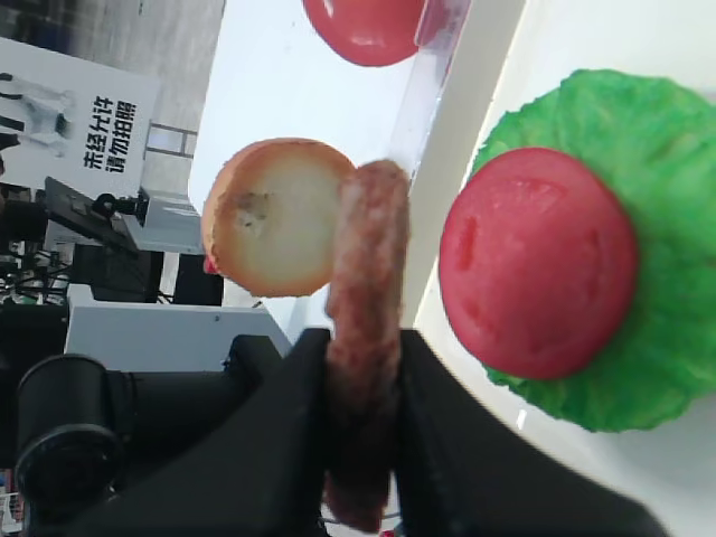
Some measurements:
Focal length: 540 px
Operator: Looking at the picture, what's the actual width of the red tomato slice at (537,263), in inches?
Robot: 3.1 inches
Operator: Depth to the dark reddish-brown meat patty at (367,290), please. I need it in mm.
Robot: 101 millimeters
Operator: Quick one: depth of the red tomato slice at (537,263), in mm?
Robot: 193 millimeters
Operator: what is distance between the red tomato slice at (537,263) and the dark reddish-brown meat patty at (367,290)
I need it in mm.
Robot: 110 millimeters
